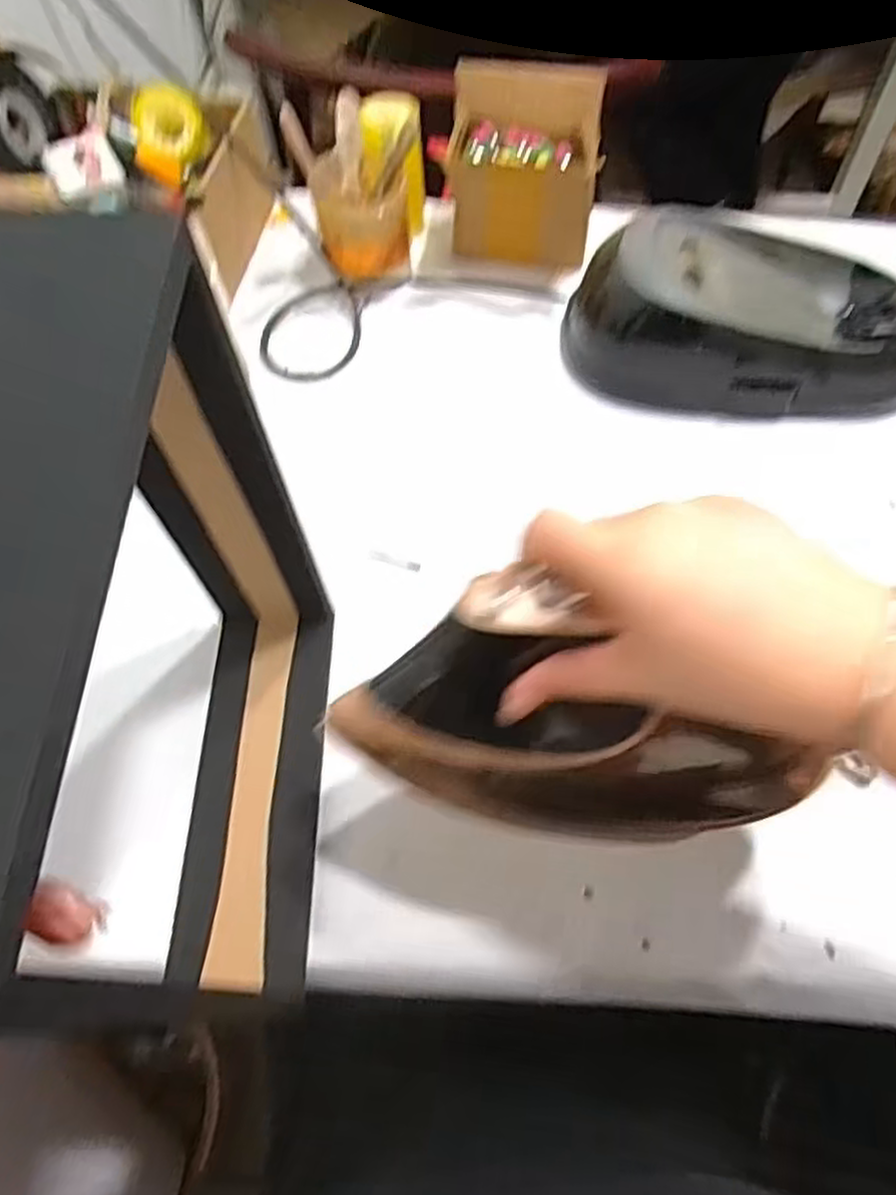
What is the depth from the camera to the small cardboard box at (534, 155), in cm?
66.9
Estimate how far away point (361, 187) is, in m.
0.602
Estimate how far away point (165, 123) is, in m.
0.607
